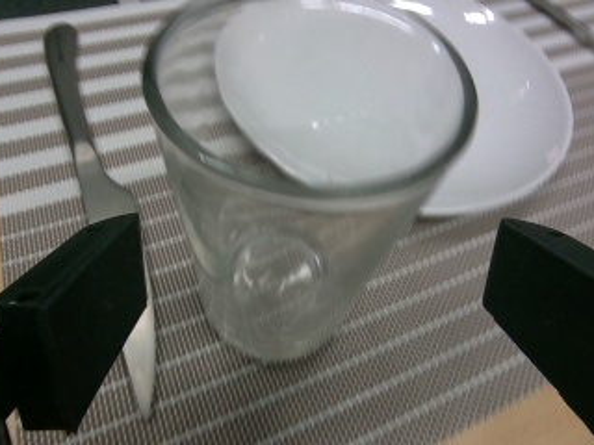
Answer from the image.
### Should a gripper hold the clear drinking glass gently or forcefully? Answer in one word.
Gently

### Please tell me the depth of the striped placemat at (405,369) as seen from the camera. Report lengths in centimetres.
15.9

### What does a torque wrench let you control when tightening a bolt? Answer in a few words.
How much torque is applied

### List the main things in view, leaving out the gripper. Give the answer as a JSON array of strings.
["drinking glass", "knife", "white plate", "striped placemat"]

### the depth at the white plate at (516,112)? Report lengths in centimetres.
23.8

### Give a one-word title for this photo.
Tableware

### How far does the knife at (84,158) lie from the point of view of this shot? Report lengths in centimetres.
18.9

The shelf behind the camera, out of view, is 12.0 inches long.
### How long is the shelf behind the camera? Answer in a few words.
12.0 inches

